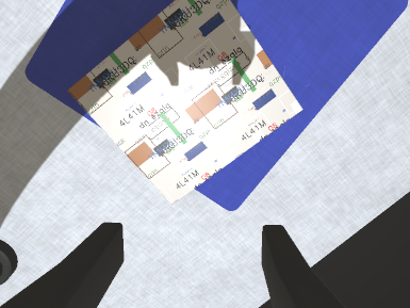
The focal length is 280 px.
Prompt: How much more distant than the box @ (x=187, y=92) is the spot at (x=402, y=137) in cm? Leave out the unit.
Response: 11.6

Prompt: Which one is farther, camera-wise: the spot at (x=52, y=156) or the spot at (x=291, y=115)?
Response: spot at (x=52, y=156)

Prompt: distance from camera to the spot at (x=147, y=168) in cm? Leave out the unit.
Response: 39.1

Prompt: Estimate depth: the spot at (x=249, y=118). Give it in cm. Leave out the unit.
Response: 37.4

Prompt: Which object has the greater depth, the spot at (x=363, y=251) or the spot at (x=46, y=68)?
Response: spot at (x=363, y=251)

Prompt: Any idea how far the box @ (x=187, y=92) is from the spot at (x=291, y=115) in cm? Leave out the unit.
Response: 14.1

